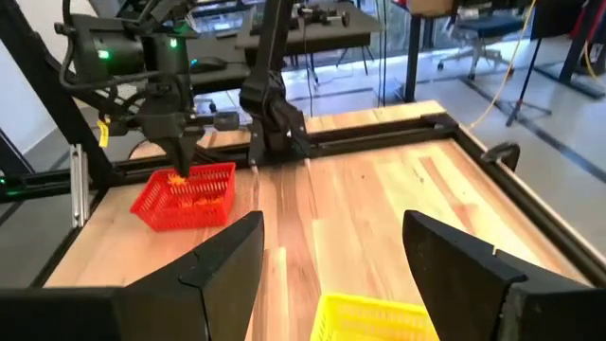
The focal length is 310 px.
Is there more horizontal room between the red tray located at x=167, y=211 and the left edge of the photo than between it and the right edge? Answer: no
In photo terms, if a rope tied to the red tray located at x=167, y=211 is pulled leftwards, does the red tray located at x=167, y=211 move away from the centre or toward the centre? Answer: away from the centre
